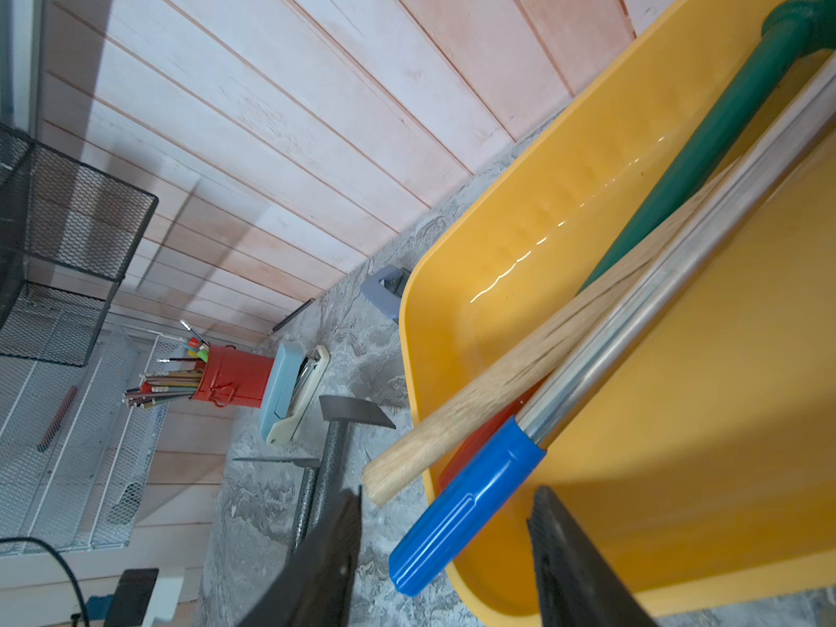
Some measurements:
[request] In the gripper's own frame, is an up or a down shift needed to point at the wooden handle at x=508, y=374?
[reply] down
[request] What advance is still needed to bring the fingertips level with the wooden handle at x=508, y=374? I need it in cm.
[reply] ~10.0 cm
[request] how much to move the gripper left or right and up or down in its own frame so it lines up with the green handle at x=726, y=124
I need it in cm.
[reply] 16.2 cm to the right, then 8.7 cm up
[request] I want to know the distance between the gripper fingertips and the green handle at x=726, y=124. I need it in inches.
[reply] ~9.8 in
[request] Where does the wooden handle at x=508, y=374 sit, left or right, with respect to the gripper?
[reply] right
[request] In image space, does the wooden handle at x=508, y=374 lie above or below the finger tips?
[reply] above
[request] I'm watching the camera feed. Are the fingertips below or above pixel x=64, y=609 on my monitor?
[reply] above
